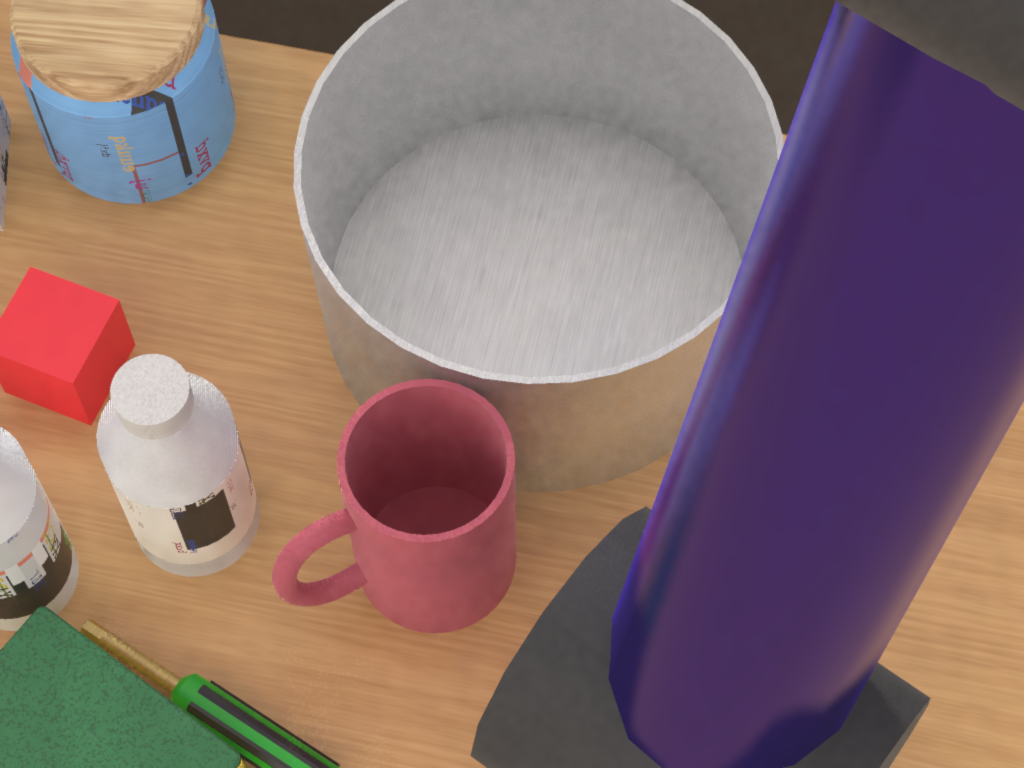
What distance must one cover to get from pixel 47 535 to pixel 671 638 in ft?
1.12

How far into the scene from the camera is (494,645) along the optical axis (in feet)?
2.98

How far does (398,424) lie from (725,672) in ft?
0.95

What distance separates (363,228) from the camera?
0.99 metres

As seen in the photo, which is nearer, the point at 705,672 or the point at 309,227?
the point at 705,672

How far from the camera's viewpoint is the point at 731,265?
98.2 centimetres

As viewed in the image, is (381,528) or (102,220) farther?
(102,220)

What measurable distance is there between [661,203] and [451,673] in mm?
243

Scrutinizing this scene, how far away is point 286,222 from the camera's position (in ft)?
3.27

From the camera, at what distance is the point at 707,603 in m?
0.59

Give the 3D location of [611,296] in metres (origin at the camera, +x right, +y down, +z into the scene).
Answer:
(0.045, -0.039, 0.976)

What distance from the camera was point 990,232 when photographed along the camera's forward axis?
0.46m

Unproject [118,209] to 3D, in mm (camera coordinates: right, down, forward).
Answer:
(-182, -81, 1002)

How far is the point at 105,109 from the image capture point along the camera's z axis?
929 mm

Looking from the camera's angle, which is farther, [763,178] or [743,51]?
[743,51]

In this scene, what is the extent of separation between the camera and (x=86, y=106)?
0.93 metres
